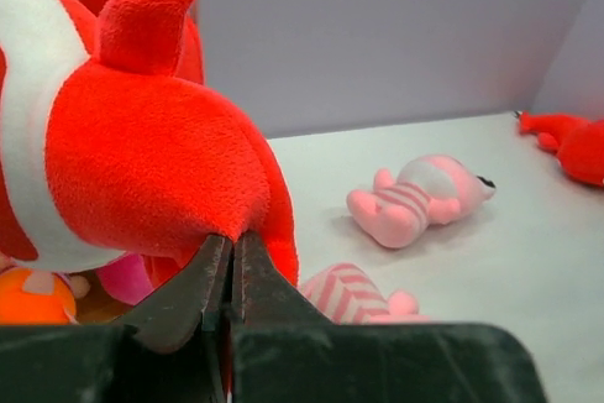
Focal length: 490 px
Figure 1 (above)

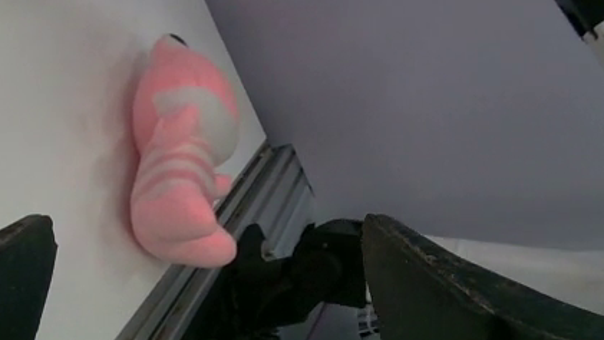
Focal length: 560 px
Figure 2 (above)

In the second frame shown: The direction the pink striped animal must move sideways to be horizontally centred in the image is right.
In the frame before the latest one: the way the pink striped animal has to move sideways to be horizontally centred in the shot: left.
